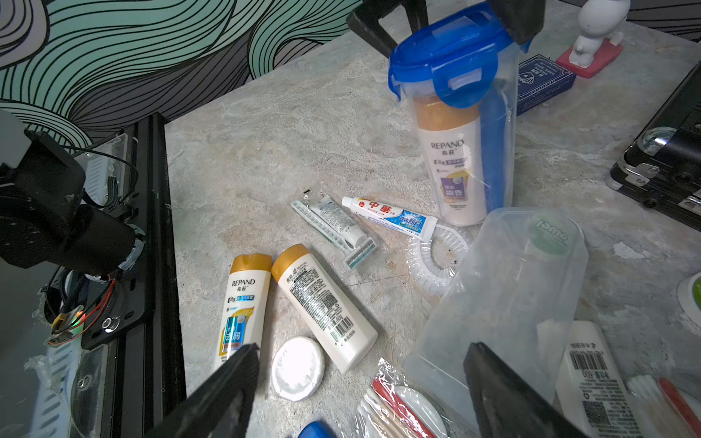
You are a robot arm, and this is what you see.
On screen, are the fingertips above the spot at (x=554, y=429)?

Yes

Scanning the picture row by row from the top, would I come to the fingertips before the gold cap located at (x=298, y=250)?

No

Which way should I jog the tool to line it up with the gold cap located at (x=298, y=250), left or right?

Left

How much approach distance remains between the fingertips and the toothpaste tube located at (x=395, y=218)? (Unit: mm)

169 millimetres

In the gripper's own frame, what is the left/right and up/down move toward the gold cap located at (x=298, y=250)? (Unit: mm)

64 millimetres left / 58 millimetres down

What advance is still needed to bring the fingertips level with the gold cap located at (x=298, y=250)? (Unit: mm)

155 millimetres

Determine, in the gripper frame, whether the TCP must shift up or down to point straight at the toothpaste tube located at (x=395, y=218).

Down

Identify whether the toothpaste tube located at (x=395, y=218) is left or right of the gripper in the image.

Right

